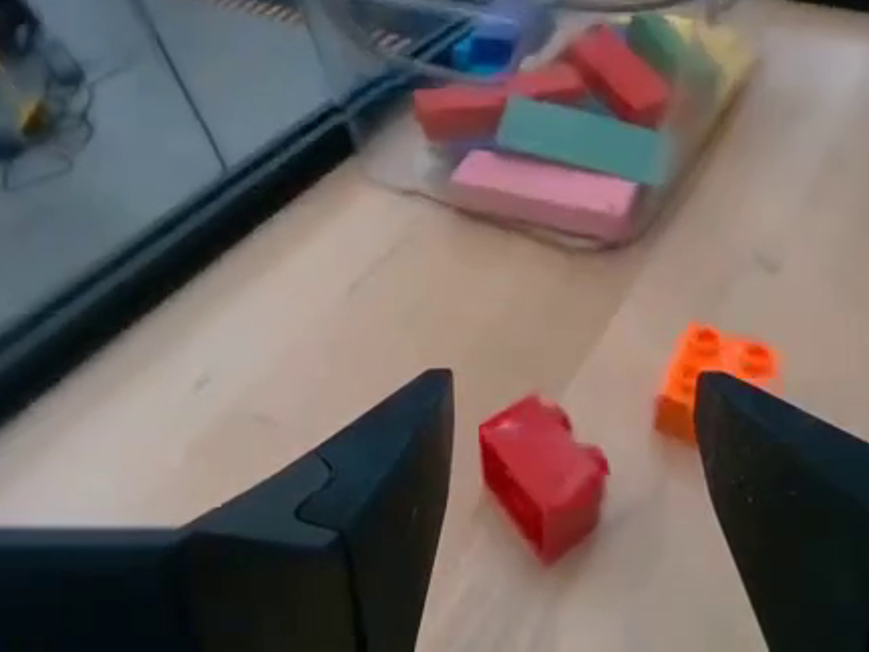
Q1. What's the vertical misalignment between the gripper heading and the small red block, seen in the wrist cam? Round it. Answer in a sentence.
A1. To line the gripper up with the small red block in its own frame, it must move 4 cm down.

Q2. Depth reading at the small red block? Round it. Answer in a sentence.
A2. The small red block has a depth from the camera of 17 cm.

